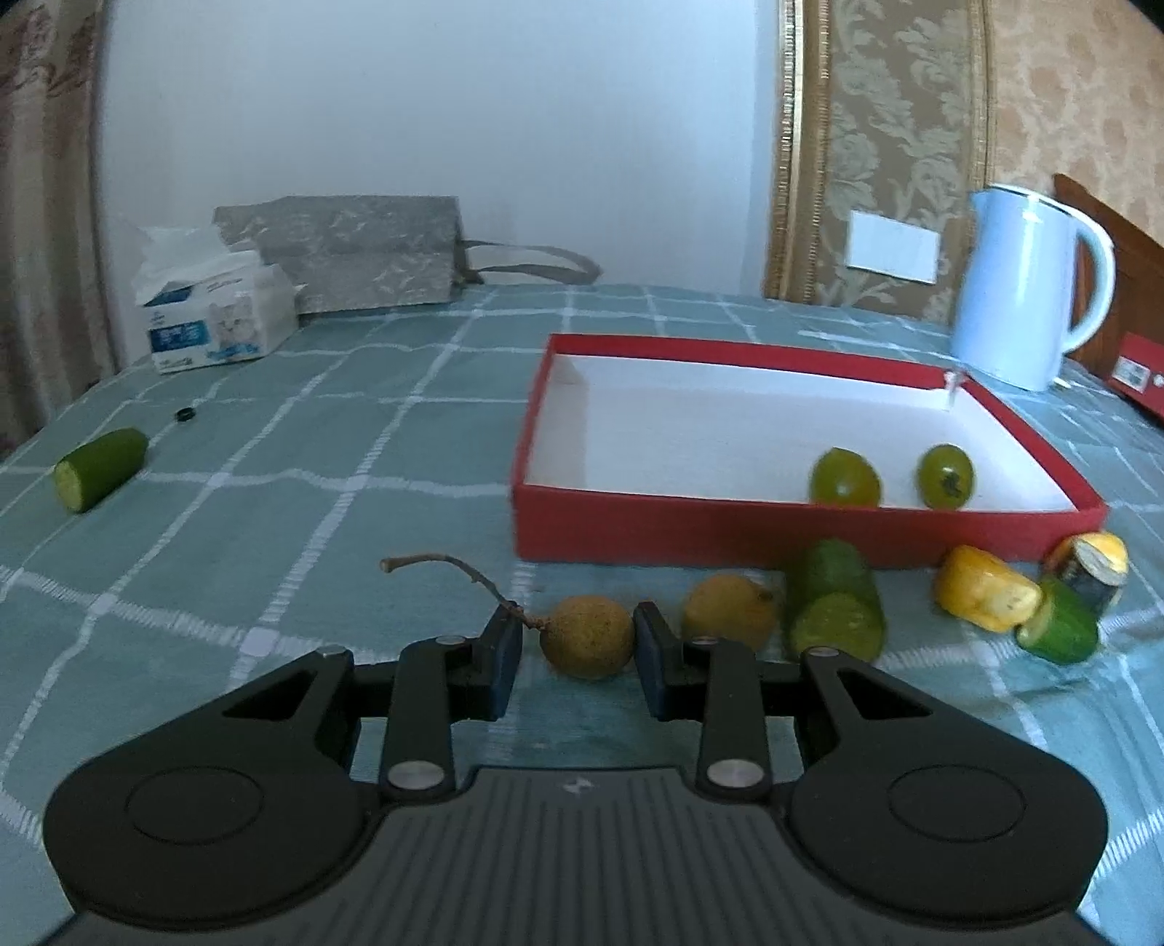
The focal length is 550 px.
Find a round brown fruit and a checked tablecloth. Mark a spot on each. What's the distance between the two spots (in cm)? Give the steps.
Round brown fruit: at (588, 637), depth ≈ 14.0 cm
Checked tablecloth: at (292, 510), depth ≈ 22.9 cm
Difference in the image plane ≈ 13.9 cm
Depth difference = 22.9 − 14.0 = 8.9 cm
Total distance = √(difference in the image plane² + depth difference²) = √(13.9² + 8.9²) = 16.5 cm
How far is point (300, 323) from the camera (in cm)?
50.1
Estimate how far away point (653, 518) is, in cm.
19.1
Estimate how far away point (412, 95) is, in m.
0.644
